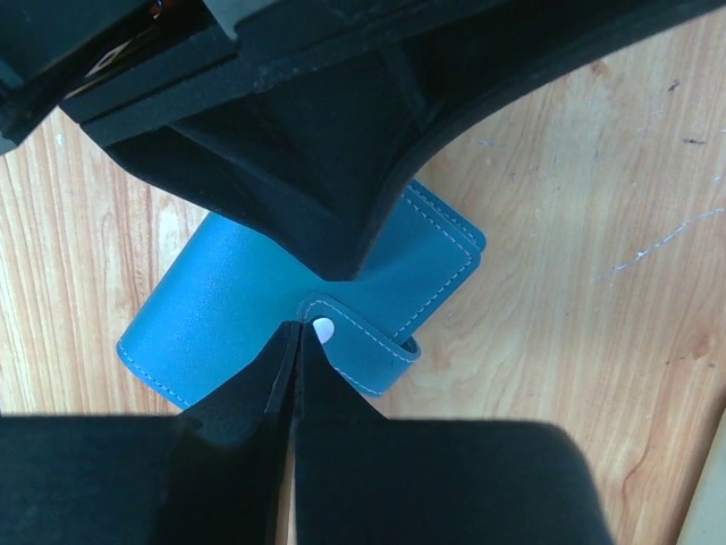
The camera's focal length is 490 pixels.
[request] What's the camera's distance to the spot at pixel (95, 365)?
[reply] ~17.5 centimeters
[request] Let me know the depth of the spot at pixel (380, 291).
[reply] ~15.2 centimeters
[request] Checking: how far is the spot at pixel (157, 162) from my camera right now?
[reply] ~9.8 centimeters
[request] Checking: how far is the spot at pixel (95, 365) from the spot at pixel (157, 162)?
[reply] ~11.3 centimeters
